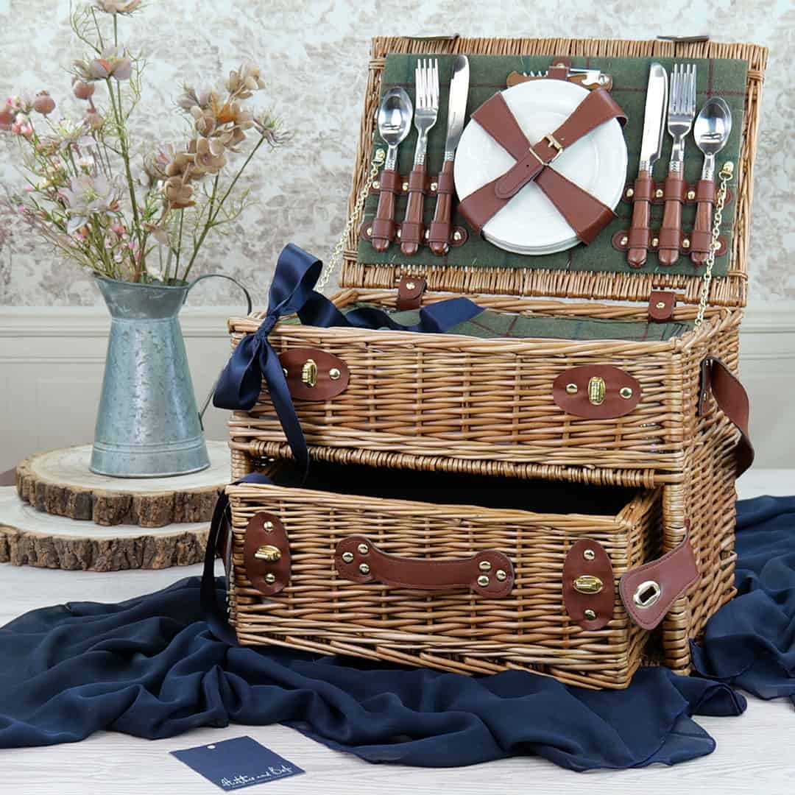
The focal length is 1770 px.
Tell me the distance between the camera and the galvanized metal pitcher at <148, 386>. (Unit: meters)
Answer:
1.93
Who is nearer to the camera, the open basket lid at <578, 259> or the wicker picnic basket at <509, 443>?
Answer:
wicker picnic basket
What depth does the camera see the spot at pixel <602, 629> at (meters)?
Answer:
1.54
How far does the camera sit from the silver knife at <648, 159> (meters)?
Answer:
1.81
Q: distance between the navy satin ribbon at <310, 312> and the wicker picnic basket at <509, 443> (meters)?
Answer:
0.24
